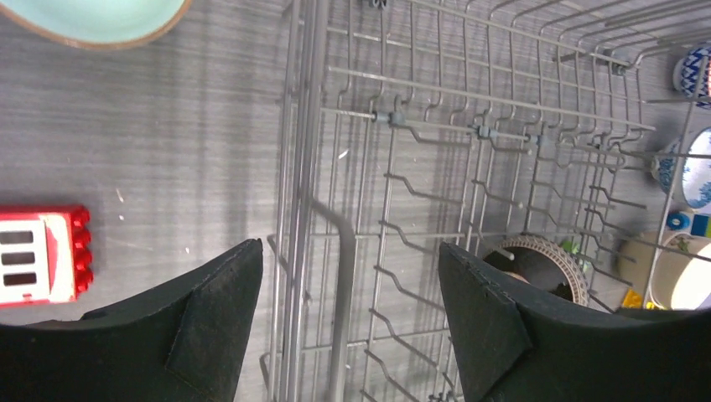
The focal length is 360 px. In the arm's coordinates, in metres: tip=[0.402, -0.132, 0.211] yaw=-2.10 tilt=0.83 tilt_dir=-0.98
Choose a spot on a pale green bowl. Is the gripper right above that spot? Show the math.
Pale green bowl: at (92, 24)
Spot straight below the gripper: (260, 194)
Gap right in the picture ≈ -0.106 m
Gap up in the picture ≈ 0.116 m
Picture right, in the arm's axes = (cos(yaw), sin(yaw)) = (cos(-2.10), sin(-2.10)) = (-0.505, -0.863)
Picture up, in the arm's axes = (-sin(yaw), cos(yaw)) = (0.863, -0.505)
Move = gap right × picture right + gap up × picture up = -0.106 × (-0.505, -0.863) + 0.116 × (0.863, -0.505) = (0.154, 0.033) m
Goal = tip + move = (0.402, -0.132) + (0.154, 0.033) = (0.556, -0.099) m
Distance to move = √(0.154² + 0.033²) = 0.157 m
Lined up (within 0.02 m)? 0.157 ≥ 0.02, so no
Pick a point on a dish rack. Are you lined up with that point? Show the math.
Dish rack: at (474, 109)
Spot straight below the gripper: (260, 194)
Gap right in the picture ≈ 0.235 m
Gap up in the picture ≈ 0.083 m
Picture right, in the arm's axes = (cos(yaw), sin(yaw)) = (cos(-2.10), sin(-2.10)) = (-0.505, -0.863)
Picture up, in the arm's axes = (-sin(yaw), cos(yaw)) = (0.863, -0.505)
Move = gap right × picture right + gap up × picture up = 0.235 × (-0.505, -0.863) + 0.083 × (0.863, -0.505) = (-0.047, -0.245) m
Goal = tip + move = (0.402, -0.132) + (-0.047, -0.245) = (0.355, -0.377) m
Distance to move = √((-0.047)² + (-0.245)²) = 0.249 m
Lined up (within 0.02 m)? 0.249 ≥ 0.02, so no
